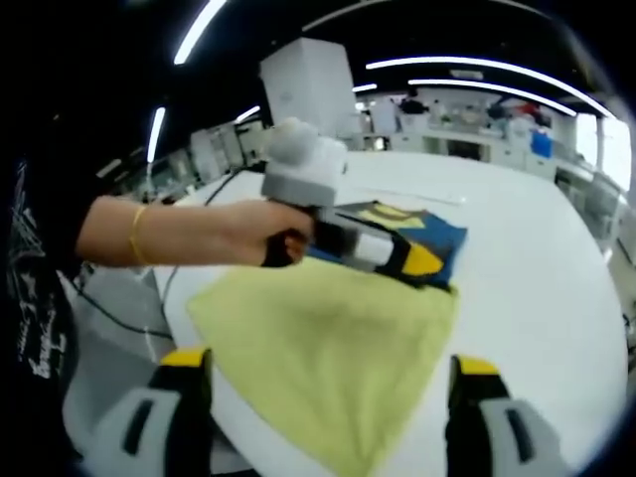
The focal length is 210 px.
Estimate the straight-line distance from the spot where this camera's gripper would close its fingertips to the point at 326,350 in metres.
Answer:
0.089

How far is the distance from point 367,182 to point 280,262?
51.4 centimetres

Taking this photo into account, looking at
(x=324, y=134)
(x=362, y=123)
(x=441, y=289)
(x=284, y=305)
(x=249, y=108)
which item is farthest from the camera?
(x=249, y=108)

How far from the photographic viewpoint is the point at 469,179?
1.760 feet

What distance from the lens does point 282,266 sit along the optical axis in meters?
0.209

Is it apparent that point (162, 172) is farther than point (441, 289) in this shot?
Yes

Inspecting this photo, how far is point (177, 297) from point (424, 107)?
194.45 inches

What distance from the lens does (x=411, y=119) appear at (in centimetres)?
188.7

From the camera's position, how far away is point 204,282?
0.353 meters

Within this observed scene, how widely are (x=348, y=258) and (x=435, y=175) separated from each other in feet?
1.998

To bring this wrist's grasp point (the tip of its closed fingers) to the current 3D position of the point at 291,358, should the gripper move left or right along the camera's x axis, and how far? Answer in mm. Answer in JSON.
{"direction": "left", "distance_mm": 49}

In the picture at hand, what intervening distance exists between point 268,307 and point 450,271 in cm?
24.9

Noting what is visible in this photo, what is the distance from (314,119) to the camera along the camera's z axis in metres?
2.456

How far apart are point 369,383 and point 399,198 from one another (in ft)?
1.431

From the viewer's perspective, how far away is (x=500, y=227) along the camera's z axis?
0.310 metres

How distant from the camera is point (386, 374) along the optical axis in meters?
0.169

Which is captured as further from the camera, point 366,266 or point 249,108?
point 249,108

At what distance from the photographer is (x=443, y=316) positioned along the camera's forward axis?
0.664 ft

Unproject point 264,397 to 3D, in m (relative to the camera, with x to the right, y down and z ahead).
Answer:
(-0.062, 0.140, 0.168)

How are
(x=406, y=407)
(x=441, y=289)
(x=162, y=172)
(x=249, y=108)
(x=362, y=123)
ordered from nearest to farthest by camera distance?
(x=406, y=407) < (x=441, y=289) < (x=362, y=123) < (x=162, y=172) < (x=249, y=108)

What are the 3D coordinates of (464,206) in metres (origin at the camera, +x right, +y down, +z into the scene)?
(0.322, -0.120, 0.400)

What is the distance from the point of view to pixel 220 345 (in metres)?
0.230

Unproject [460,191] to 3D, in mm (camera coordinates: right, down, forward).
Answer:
(369, -182, 469)

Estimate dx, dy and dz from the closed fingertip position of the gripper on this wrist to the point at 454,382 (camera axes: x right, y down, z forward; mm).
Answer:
(50, 4, -55)

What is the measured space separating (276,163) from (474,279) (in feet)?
0.907

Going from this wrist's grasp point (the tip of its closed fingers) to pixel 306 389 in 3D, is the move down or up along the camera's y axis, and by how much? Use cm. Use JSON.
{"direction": "down", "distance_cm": 7.2}

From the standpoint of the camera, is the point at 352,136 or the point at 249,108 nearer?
the point at 352,136
